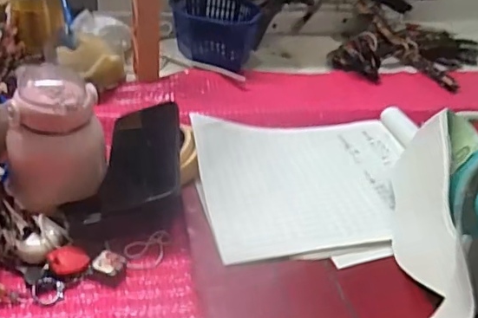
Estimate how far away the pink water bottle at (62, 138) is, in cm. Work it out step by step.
Opposite edges: (48, 62), (48, 213)
Physical size ≈ 14.5 cm
Size in pixels = 213 - 62 = 151 px
Focal length ≈ 540 px
Distance from the camera = focal length · physical size / size in pixels = 540 · 14.5 / 151 = 51.9 cm
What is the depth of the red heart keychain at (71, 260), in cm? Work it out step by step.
Opposite edges: (47, 260), (90, 260)
Physical size ≈ 3.8 cm
Size in pixels = 90 - 47 = 43 px
Distance from the camera = focal length · physical size / size in pixels = 540 · 3.8 / 43 = 47.7 cm
